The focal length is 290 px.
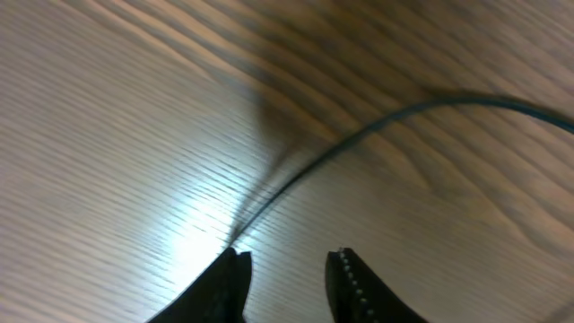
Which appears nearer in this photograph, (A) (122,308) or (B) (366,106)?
(B) (366,106)

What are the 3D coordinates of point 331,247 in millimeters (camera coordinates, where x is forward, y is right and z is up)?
(176, 26, -52)

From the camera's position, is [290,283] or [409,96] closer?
[409,96]

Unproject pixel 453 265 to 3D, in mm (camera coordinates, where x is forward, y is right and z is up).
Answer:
(182, 103, -65)

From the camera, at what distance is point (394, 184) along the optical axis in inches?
6.64

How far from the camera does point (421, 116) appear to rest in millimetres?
161

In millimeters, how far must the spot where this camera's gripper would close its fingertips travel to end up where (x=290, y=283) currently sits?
95

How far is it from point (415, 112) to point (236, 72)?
10.0cm

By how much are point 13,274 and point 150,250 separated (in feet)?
0.272

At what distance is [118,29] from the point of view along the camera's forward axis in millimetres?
146

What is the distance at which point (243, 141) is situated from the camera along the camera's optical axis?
160 mm

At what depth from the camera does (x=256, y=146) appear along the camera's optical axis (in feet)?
0.529

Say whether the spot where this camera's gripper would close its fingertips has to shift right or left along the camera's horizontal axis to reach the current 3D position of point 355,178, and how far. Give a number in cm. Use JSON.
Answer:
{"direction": "right", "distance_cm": 3.9}

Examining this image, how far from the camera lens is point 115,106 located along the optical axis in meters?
0.154

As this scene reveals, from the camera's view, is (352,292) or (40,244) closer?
(352,292)

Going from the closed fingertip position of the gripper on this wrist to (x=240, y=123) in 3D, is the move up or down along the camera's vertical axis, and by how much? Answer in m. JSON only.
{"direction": "up", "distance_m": 0.055}

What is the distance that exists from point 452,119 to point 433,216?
0.058 meters

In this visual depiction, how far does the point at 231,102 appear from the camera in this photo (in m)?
0.156

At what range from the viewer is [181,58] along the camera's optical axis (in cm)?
15.0

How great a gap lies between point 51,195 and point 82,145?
0.036m

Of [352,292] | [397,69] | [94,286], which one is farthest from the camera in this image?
[94,286]

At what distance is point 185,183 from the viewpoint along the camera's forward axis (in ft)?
0.539

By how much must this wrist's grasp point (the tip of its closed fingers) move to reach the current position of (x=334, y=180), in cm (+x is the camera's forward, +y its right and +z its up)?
(7.2, 2.7, 2.3)

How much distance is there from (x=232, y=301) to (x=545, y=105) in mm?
193

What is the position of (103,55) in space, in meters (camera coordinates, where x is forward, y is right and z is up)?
(0.148, -0.095, 0.055)

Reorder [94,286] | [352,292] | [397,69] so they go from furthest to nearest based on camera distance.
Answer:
[94,286] → [397,69] → [352,292]

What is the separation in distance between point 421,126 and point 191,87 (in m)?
0.127
